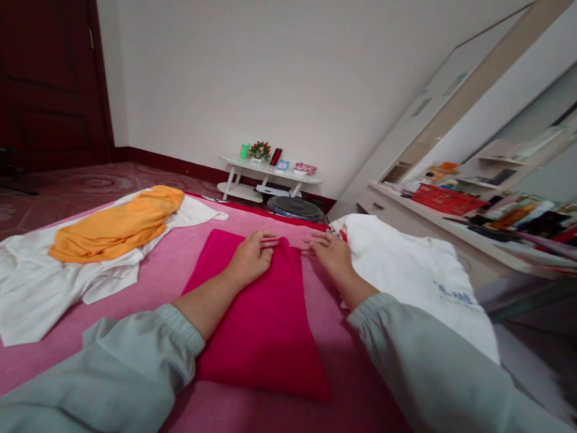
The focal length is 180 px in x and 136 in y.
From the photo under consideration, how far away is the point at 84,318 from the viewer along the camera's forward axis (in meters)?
0.181

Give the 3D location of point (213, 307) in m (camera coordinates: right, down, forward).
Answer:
(-0.091, 0.148, 0.212)

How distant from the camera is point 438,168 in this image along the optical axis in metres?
1.318

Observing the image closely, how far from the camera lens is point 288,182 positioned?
7.233 ft

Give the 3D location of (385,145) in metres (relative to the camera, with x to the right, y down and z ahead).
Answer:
(0.773, -0.773, 1.696)

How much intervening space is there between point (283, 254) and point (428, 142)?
1.452m

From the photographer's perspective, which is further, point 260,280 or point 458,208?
point 458,208

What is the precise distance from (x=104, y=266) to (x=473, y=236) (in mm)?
875

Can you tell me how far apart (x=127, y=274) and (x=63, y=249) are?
4.40 inches

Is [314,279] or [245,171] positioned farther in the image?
[245,171]

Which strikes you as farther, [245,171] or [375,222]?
[245,171]

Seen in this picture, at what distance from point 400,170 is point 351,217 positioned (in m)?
1.081

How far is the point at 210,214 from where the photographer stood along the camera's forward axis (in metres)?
0.485

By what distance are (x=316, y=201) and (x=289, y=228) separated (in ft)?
5.616

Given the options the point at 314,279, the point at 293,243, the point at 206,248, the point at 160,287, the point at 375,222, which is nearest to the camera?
the point at 160,287

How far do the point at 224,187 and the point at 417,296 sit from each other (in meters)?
1.756

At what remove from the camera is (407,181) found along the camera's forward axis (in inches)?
56.06

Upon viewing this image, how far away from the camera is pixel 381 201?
3.696 feet

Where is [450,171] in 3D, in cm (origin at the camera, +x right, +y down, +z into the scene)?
(91.6, -34.8, 127.4)

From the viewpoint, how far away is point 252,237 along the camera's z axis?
32.3 centimetres

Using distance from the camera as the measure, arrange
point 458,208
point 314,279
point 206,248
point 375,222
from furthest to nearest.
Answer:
point 458,208 → point 375,222 → point 314,279 → point 206,248

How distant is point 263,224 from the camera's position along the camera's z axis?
1.746ft

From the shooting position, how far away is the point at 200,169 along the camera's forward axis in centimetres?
219.2
